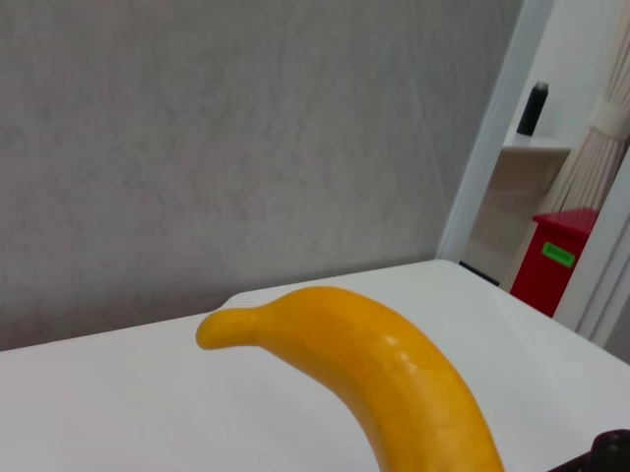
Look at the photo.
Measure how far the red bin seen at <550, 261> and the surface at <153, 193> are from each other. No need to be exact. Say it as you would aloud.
one hundred fifty-seven centimetres
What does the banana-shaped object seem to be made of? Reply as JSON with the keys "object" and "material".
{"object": "banana-shaped object", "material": "smooth, shiny plastic, by the look of it"}
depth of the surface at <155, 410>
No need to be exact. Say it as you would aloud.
forty-one centimetres
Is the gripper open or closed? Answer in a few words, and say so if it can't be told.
Can't tell from this view
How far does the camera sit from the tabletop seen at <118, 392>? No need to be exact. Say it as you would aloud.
forty-two centimetres
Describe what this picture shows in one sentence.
A yellow-orange banana, probably a fake one, is seen close up over a white tabletop, with a grey wall behind it and a red container and pale curtain off to the right.
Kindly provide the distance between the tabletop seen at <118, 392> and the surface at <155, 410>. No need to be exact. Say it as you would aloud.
three centimetres
